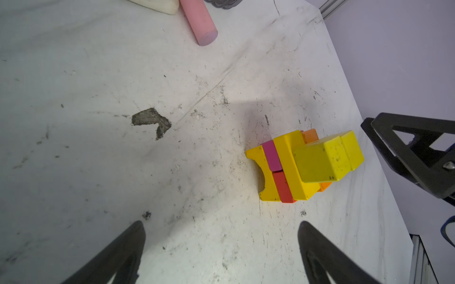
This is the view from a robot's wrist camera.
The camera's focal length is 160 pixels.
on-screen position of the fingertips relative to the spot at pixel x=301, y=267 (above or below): above
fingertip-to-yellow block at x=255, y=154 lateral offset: right 38 millimeters
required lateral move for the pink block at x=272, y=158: right
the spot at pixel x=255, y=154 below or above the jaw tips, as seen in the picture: above
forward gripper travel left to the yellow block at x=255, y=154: 93 millimeters
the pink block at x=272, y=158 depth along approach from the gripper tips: 75 millimeters
